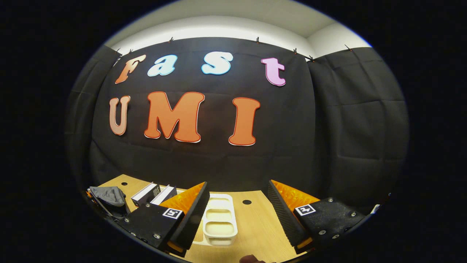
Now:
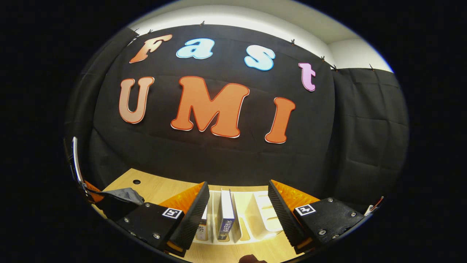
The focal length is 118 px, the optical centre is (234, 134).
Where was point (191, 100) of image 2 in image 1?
[156, 112]
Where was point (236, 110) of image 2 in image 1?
[194, 116]
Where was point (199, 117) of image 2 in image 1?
[164, 125]
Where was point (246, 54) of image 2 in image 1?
[204, 63]
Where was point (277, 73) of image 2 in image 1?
[236, 74]
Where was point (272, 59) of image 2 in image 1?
[229, 61]
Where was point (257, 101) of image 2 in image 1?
[215, 105]
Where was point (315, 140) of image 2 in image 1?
[294, 138]
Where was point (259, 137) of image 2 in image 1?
[222, 140]
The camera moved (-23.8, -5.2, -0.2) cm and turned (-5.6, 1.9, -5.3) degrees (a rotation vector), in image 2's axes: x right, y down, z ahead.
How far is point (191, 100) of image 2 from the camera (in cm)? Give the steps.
Match in image 1: (156, 112)
Lens distortion: too large to triangulate
Depth ≈ 54.9 cm
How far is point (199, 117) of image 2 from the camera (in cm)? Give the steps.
Match in image 1: (164, 125)
Lens distortion: too large to triangulate
Depth ≈ 57.9 cm
